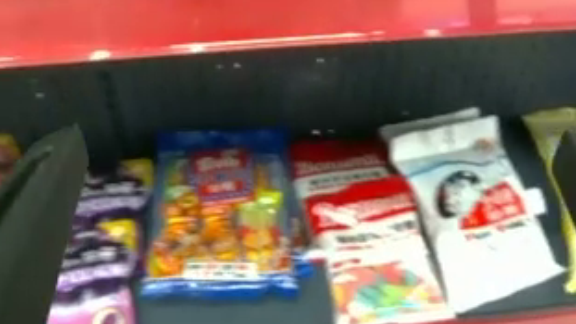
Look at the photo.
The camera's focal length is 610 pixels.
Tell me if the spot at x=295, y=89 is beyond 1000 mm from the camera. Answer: No.
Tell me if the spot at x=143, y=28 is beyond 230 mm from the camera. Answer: Yes.
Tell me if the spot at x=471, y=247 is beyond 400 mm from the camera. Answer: Yes.
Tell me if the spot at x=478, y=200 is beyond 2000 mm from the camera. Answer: No.
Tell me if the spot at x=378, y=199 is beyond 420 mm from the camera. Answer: Yes.
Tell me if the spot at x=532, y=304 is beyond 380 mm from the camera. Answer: Yes.
